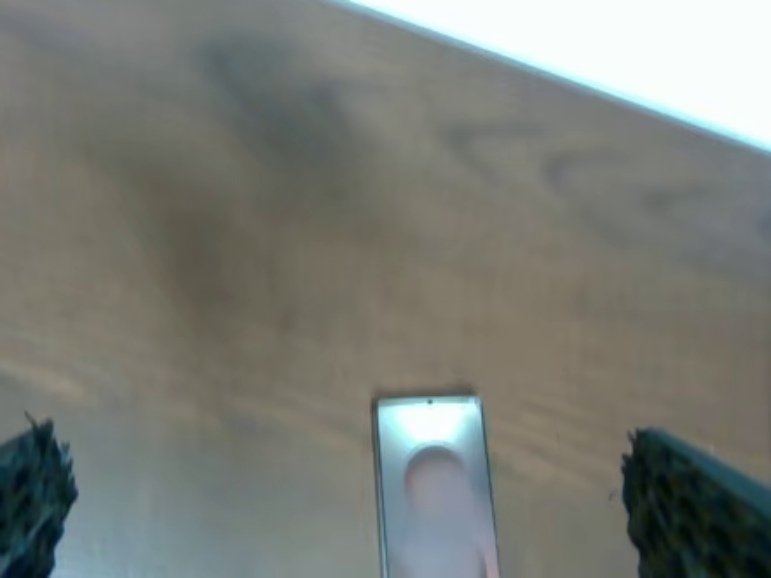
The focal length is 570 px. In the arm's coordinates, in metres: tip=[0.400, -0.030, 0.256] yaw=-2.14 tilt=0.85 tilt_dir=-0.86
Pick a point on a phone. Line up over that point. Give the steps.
Phone: at (433, 484)
Going straight down, the gripper lands at: (195, 467)
Error right in the image ≈ 0.147 m
Error up in the image ≈ -0.009 m
Image right, in the arm's axes = (cos(yaw), sin(yaw)) = (cos(-2.14), sin(-2.14)) = (-0.539, -0.842)
Image up, in the arm's axes = (-sin(yaw), cos(yaw)) = (0.842, -0.539)
Move = error right × image right + error up × image up = 0.147 × (-0.539, -0.842) + (-0.009) × (0.842, -0.539) = (-0.087, -0.119) m
New position = tip + move = (0.400, -0.030) + (-0.087, -0.119) = (0.313, -0.149) m
Distance to move = √((-0.087)² + (-0.119)²) = 0.147 m
Lined up before moving (within 0.02 m)? 0.147 ≥ 0.02, so no
